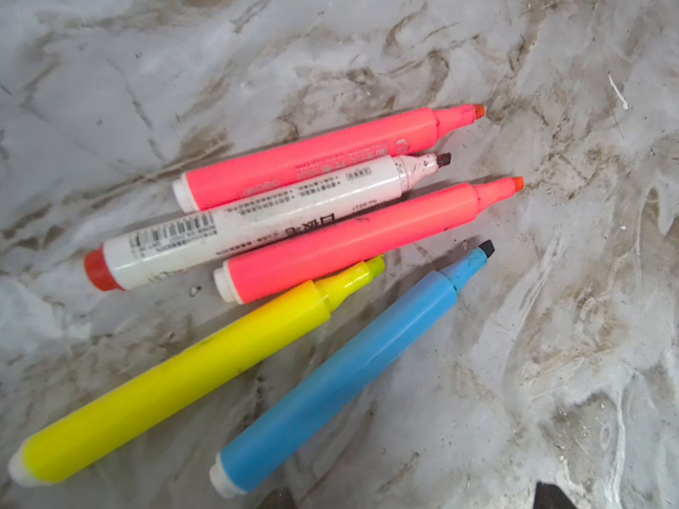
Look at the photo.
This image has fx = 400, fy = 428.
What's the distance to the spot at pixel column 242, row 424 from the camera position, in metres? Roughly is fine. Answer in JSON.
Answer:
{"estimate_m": 0.15}
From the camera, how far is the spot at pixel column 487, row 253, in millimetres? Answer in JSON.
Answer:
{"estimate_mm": 150}
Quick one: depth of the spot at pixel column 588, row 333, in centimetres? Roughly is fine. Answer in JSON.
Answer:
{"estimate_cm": 15}
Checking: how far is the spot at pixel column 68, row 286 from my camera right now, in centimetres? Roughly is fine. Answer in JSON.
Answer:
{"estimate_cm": 16}
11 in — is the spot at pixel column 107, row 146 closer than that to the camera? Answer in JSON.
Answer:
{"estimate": true}
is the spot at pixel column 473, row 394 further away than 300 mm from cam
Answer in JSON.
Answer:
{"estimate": false}
